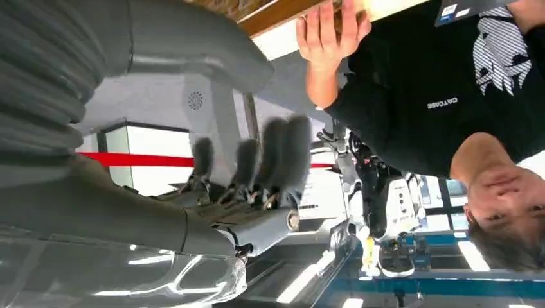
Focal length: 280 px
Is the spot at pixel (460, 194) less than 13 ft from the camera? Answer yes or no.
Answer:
No.
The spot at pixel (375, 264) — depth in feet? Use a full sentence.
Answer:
From where the picture was taken, the spot at pixel (375, 264) is about 6.2 ft away.
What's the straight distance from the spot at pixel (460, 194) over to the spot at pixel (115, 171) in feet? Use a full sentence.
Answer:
The distance separating the spot at pixel (460, 194) and the spot at pixel (115, 171) is roughly 27.4 ft.
